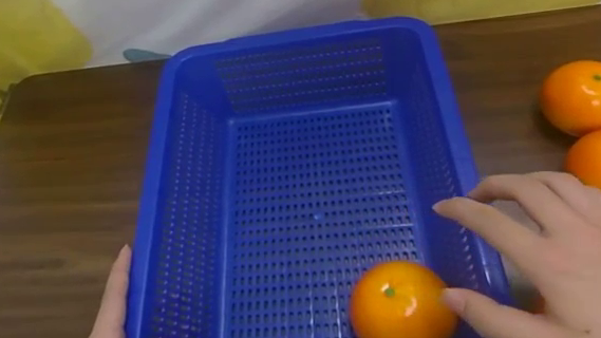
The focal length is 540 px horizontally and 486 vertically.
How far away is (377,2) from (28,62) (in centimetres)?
43.3

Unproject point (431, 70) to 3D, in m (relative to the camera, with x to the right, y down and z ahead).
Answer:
(0.115, -0.096, 0.473)

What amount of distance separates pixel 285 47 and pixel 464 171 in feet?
0.742

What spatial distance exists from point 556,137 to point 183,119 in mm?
360

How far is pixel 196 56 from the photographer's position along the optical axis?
21.01 inches

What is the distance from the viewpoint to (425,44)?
48.6cm

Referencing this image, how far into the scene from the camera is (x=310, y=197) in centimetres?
54.4

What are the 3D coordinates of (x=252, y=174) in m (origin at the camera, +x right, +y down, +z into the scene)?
(-0.050, 0.006, 0.573)

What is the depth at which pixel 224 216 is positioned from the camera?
54.6cm

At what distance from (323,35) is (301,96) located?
0.087 meters

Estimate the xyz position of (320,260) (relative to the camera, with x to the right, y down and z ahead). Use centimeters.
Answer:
(1.8, 9.0, 52.0)

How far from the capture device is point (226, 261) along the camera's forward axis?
1.718 feet

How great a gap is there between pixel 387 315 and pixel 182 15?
1.324 ft

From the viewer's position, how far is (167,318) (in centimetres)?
44.0

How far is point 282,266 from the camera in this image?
524 millimetres

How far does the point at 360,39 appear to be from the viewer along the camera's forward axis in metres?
0.528

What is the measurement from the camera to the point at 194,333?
1.536ft
